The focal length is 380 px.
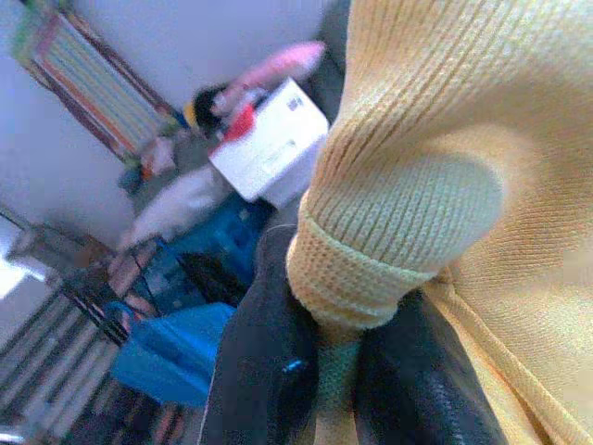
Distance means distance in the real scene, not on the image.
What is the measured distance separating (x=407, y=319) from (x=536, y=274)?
4.3cm

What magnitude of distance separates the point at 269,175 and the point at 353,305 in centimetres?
110.7

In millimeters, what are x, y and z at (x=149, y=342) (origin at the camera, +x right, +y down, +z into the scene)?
(-356, 286, 885)

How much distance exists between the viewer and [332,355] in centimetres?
6.4

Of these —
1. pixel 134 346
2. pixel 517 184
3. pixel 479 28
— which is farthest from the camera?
pixel 134 346

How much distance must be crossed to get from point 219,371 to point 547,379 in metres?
0.076

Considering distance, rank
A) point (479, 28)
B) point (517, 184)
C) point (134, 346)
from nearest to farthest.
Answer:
point (479, 28) → point (517, 184) → point (134, 346)

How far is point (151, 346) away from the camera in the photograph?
0.887 m

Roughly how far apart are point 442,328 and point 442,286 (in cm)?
3.1

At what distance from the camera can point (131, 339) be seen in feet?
2.925

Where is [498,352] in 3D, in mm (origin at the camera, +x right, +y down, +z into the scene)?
(47, 31, 89)

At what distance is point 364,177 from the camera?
5.6 centimetres

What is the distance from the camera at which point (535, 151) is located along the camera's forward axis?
0.067m

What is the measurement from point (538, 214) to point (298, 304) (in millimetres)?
54

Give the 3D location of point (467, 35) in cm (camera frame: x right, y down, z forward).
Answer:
(2.3, -2.6, 5.1)

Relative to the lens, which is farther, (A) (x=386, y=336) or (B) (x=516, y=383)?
(B) (x=516, y=383)

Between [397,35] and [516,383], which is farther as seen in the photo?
[516,383]

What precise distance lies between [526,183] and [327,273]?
0.045 metres

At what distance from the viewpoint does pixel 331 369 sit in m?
0.065

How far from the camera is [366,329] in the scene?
0.204 feet

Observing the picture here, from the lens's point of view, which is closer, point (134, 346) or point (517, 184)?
point (517, 184)

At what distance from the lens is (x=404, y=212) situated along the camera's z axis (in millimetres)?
55

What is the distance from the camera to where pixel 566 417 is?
8.2cm
